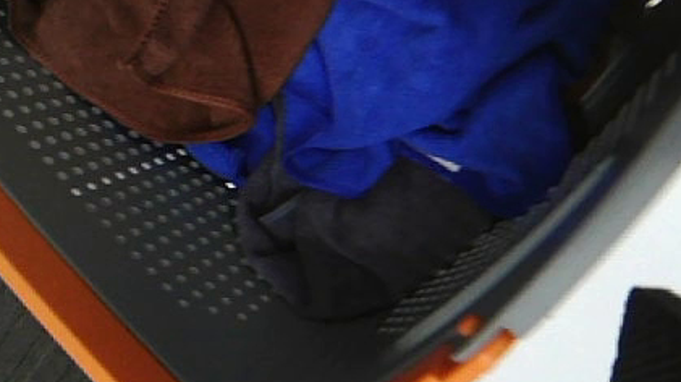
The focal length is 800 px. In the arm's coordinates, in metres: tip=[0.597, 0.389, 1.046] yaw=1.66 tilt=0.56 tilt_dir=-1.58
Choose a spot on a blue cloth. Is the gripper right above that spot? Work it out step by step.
Blue cloth: at (461, 60)
Going straight down, the gripper lands at: (632, 47)
Gap right in the image ≈ -0.055 m
Gap up in the image ≈ -0.002 m
Image right, in the arm's axes = (cos(yaw), sin(yaw)) = (cos(1.66), sin(1.66)) = (-0.089, 0.996)
Image up, in the arm's axes = (-sin(yaw), cos(yaw)) = (-0.996, -0.089)
Move = gap right × image right + gap up × image up = -0.055 × (-0.089, 0.996) + (-0.002) × (-0.996, -0.089) = (0.007, -0.055) m
New position = tip + move = (0.597, 0.389) + (0.007, -0.055) = (0.604, 0.334) m
Length of the move = √(0.007² + (-0.055)²) = 0.055 m
Lined up (within 0.02 m)? 0.055 ≥ 0.02, so no
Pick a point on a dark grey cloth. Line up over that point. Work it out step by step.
Dark grey cloth: at (364, 245)
Going straight down, the gripper lands at: (632, 47)
Gap right in the image ≈ -0.094 m
Gap up in the image ≈ -0.097 m
Image right, in the arm's axes = (cos(yaw), sin(yaw)) = (cos(1.66), sin(1.66)) = (-0.089, 0.996)
Image up, in the arm's axes = (-sin(yaw), cos(yaw)) = (-0.996, -0.089)
Move = gap right × image right + gap up × image up = -0.094 × (-0.089, 0.996) + (-0.097) × (-0.996, -0.089) = (0.105, -0.085) m
New position = tip + move = (0.597, 0.389) + (0.105, -0.085) = (0.702, 0.304) m
Length of the move = √(0.105² + (-0.085)²) = 0.135 m
Already lined up (within 0.02 m)? 0.135 ≥ 0.02, so no
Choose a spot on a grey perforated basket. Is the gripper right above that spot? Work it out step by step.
Grey perforated basket: at (73, 190)
Going straight down, the gripper lands at: (632, 47)
Gap right in the image ≈ -0.220 m
Gap up in the image ≈ -0.077 m
Image right, in the arm's axes = (cos(yaw), sin(yaw)) = (cos(1.66), sin(1.66)) = (-0.089, 0.996)
Image up, in the arm's axes = (-sin(yaw), cos(yaw)) = (-0.996, -0.089)
Move = gap right × image right + gap up × image up = -0.220 × (-0.089, 0.996) + (-0.077) × (-0.996, -0.089) = (0.096, -0.212) m
New position = tip + move = (0.597, 0.389) + (0.096, -0.212) = (0.693, 0.177) m
Length of the move = √(0.096² + (-0.212)²) = 0.233 m
Lined up (within 0.02 m)? 0.233 ≥ 0.02, so no
